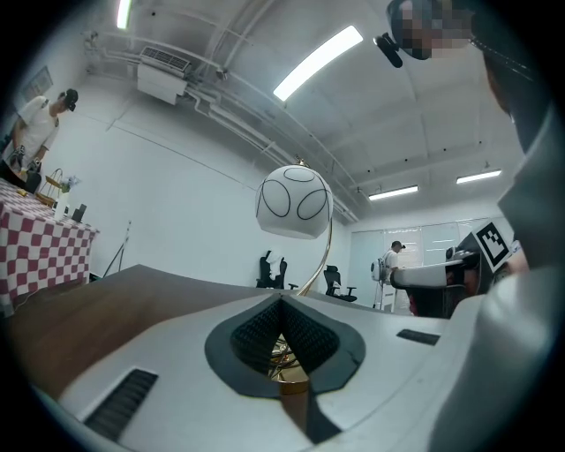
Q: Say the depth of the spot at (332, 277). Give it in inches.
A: 112.7 in
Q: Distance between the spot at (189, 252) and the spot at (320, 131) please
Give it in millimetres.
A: 3276 mm
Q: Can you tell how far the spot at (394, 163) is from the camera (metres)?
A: 2.630 m
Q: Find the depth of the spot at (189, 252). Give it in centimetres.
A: 163.8 cm
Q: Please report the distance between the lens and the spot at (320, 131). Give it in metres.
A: 2.411 m
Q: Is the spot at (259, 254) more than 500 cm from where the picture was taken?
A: no
